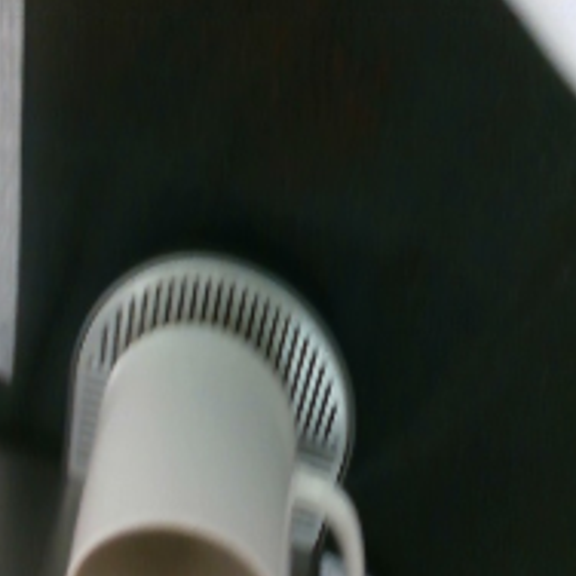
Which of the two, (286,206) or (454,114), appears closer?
(454,114)

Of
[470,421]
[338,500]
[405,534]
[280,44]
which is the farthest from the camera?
[405,534]

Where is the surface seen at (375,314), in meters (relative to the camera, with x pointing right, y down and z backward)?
(0.046, 0.009, -0.393)

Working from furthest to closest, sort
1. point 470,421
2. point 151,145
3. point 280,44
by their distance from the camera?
point 470,421, point 151,145, point 280,44

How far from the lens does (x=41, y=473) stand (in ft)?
1.387

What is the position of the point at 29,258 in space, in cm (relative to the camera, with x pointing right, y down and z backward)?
(-13.3, -1.0, -39.2)

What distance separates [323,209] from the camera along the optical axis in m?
0.369

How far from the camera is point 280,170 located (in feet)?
1.185

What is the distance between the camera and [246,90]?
345mm

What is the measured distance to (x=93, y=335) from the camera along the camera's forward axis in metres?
0.379

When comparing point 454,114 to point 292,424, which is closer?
point 454,114

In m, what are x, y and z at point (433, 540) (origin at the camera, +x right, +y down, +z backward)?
(0.089, 0.103, -0.460)

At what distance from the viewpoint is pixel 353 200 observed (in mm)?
366

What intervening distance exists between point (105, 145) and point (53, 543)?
145 mm

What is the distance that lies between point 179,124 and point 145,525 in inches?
4.97

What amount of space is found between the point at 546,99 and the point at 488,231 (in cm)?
5.2

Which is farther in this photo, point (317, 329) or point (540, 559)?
point (540, 559)

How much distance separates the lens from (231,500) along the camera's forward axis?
0.315 meters

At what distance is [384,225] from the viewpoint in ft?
1.215

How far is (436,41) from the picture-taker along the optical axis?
1.082 ft

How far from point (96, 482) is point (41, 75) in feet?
0.414

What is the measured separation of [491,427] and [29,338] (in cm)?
25.6

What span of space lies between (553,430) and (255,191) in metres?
0.190
